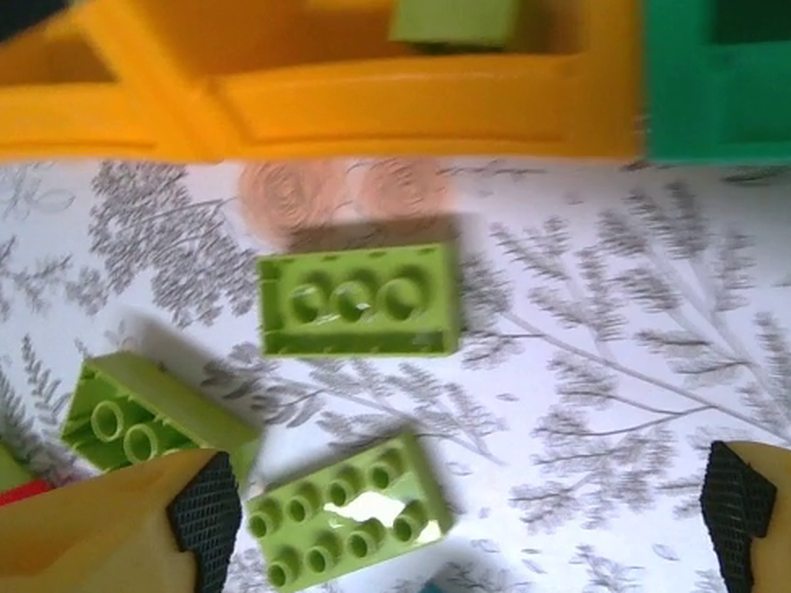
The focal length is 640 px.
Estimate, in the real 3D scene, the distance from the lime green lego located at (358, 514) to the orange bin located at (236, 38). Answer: 143 mm
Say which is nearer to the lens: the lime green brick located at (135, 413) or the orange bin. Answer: The orange bin
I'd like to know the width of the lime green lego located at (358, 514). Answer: 31 mm
